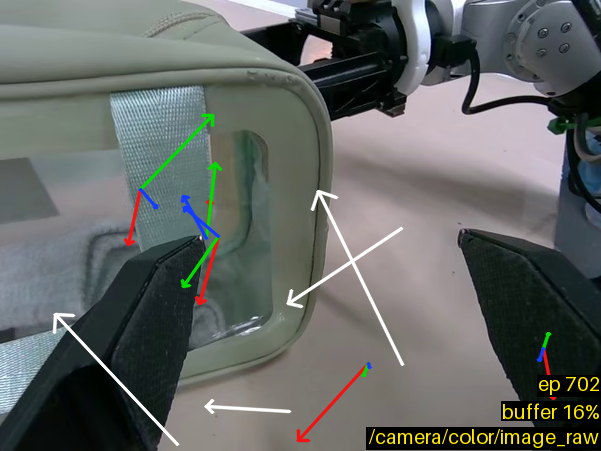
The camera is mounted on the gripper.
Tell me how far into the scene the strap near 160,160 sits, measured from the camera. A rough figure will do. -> Close to 114 millimeters.
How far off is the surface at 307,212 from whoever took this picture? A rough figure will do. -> Its depth is about 154 millimeters.
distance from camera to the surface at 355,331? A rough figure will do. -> Close to 225 millimeters.
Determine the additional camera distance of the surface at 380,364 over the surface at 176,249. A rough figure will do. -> Roughly 122 millimeters.
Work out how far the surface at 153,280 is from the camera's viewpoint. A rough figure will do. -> Its depth is about 72 millimeters.
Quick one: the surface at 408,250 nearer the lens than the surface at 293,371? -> no
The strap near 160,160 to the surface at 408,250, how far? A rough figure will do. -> Roughly 215 millimeters.
